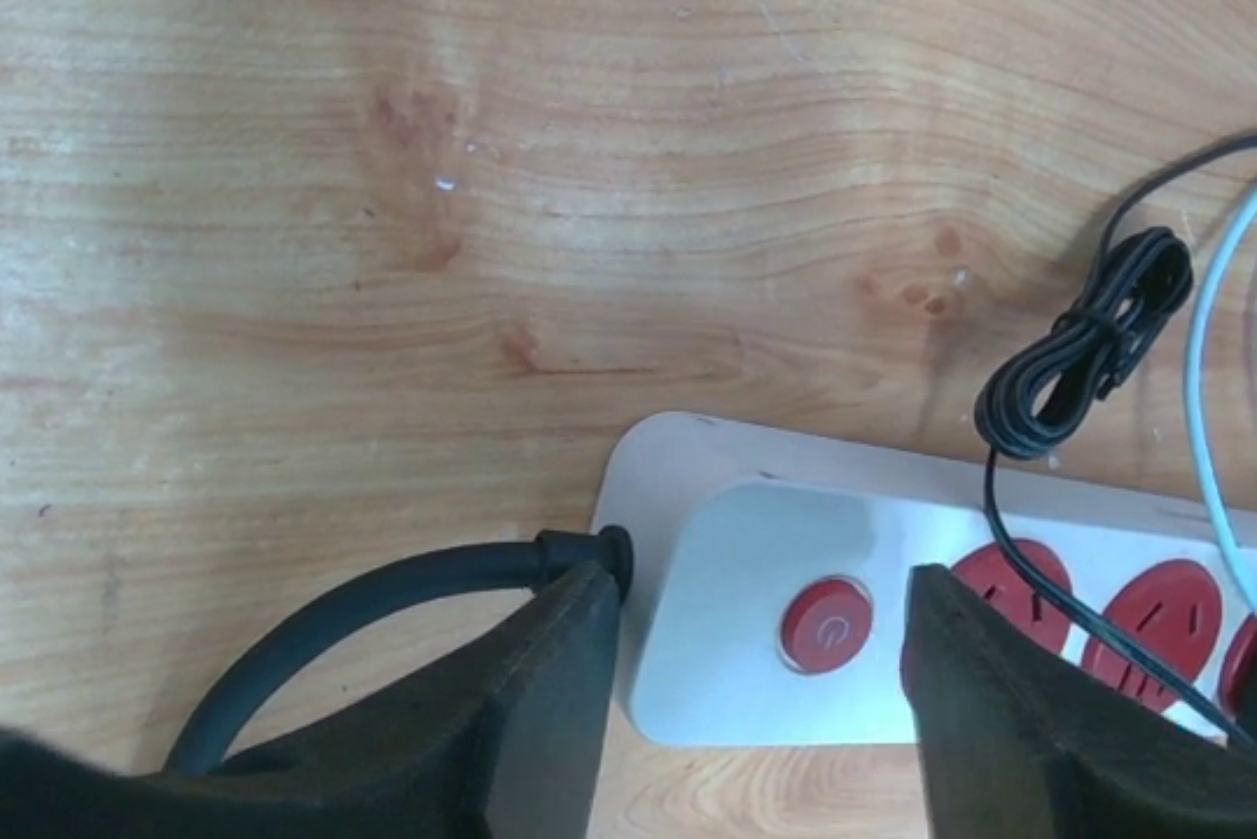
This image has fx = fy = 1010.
Query: How about the red switch located at 825,627, does it exceed 4.1 cm across? Return a boolean.
Result: false
